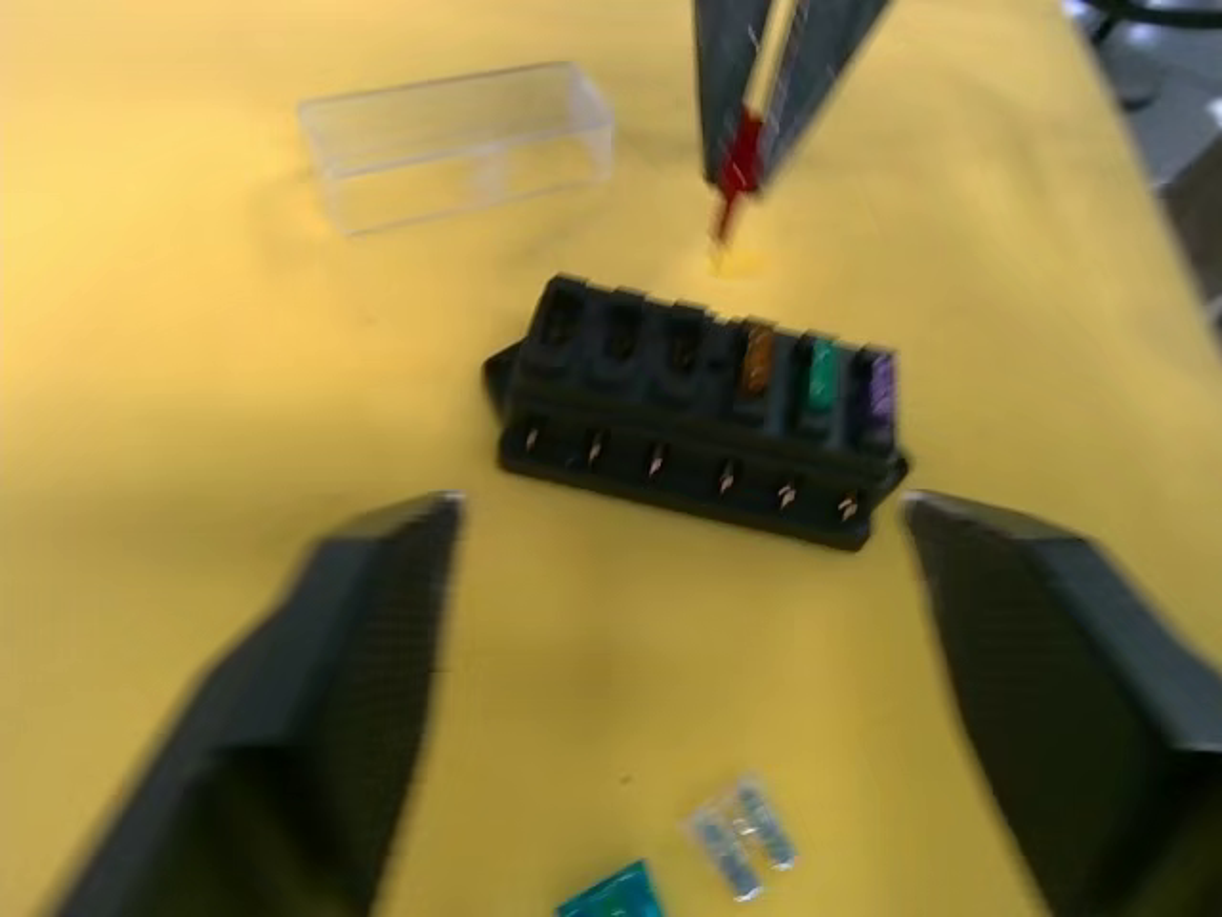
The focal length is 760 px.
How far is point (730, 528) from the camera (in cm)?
18.7
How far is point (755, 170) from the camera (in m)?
0.118
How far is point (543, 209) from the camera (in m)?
0.232
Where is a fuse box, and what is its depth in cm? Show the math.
Location: (699, 413)
Opposite edges: (676, 511), (720, 319)
Apparent size = √((720 - 676)² + (511 - 319)²) = 197 px
Real size ≈ 4.7 cm
Depth = focal length × real size / apparent size = 760 × 4.7 / 197 = 18.1 cm
